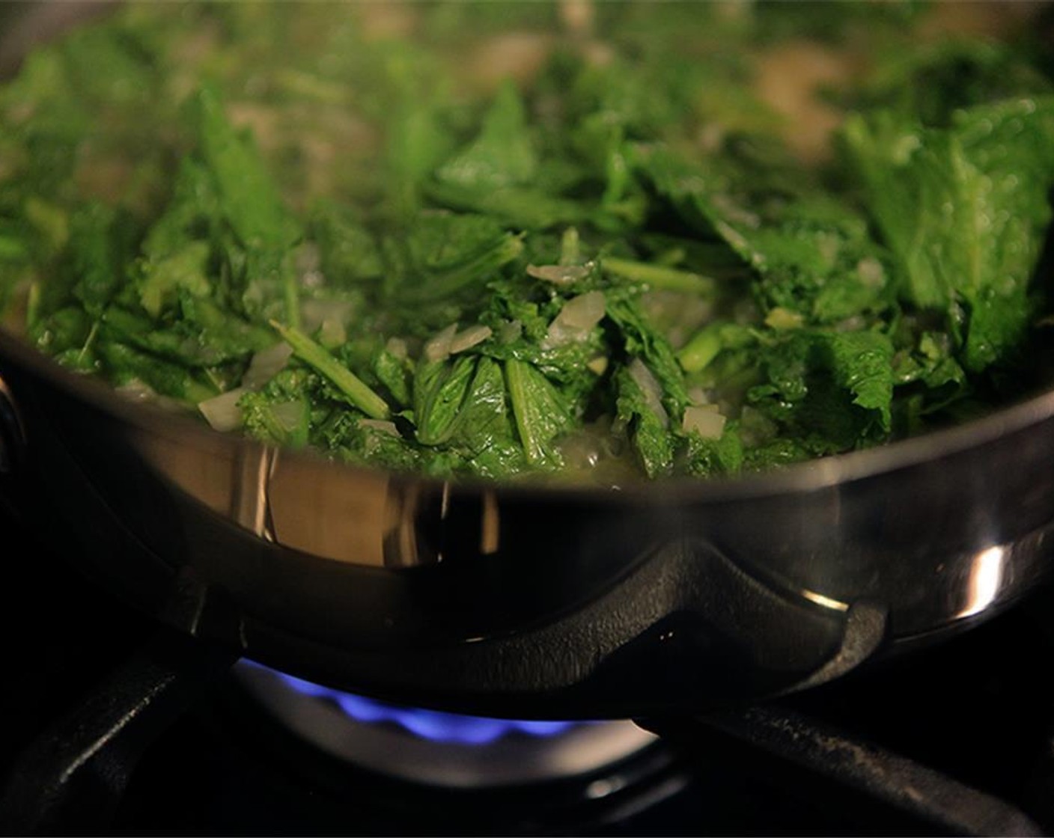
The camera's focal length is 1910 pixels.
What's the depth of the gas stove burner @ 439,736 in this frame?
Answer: 410 mm
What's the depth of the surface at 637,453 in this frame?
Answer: 392 mm
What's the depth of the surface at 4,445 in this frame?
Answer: 379 mm
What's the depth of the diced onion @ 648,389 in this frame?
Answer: 407 mm
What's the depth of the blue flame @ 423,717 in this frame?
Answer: 408 mm
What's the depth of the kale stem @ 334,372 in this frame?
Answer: 407 mm
